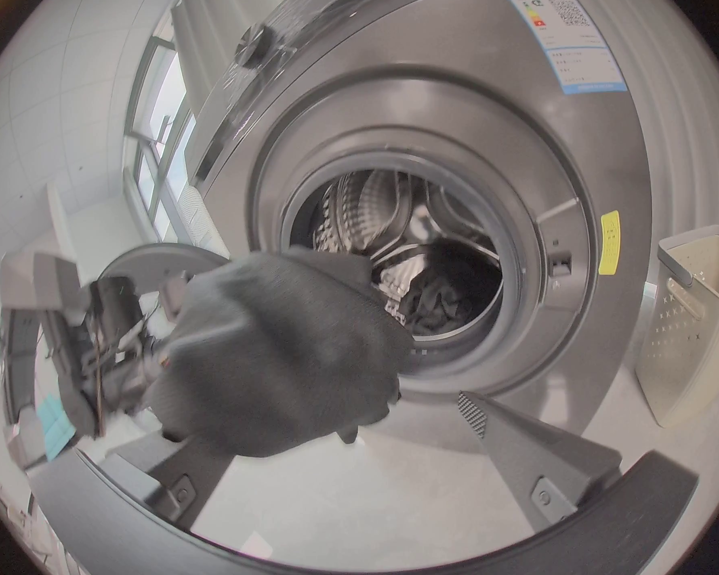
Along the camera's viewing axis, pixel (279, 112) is 171 millimetres out.
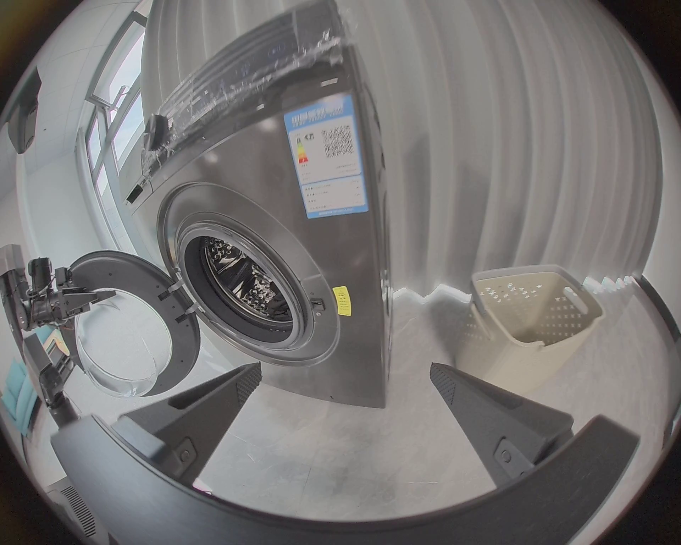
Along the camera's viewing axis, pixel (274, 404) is 547 millimetres out.
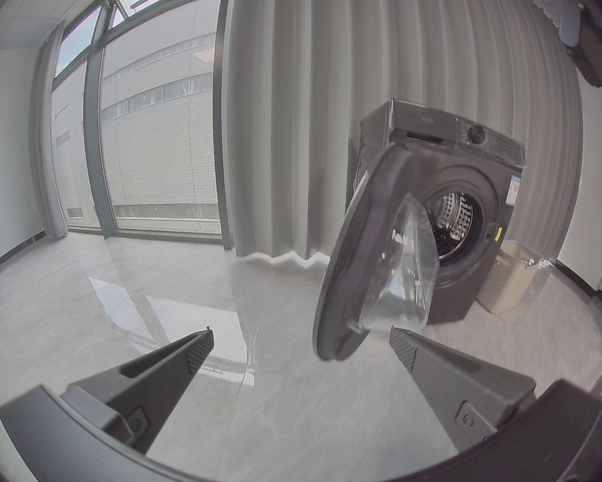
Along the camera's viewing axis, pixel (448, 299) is 653 millimetres out.
